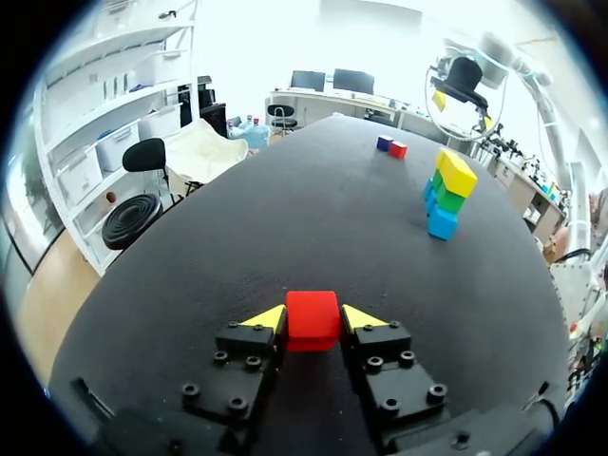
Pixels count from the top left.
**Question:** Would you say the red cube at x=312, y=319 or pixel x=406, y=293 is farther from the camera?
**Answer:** pixel x=406, y=293

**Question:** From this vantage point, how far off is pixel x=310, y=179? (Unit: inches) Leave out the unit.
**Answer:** 11.6

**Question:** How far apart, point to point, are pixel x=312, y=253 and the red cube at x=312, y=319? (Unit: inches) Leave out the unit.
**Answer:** 3.5

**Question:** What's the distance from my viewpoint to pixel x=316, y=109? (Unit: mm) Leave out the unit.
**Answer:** 3039

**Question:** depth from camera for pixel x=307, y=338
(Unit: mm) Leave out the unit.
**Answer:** 99

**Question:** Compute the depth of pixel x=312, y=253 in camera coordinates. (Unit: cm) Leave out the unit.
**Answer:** 18.9

